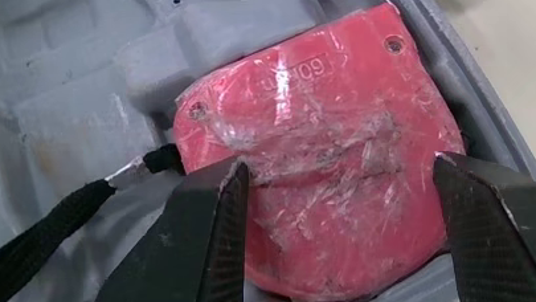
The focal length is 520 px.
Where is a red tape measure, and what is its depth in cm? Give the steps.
Position in the image: (315, 110)
Opposite edges: (269, 48), (392, 282)
Size in the image = sqrt((392 - 269)**2 + (282 - 48)**2) = 264 px
Actual size ~ 5.6 cm
Depth = focal length * actual size / size in the image = 520 * 5.6 / 264 = 11.0 cm
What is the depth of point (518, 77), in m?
0.13
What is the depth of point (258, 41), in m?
0.12
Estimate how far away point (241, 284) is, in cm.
9.9
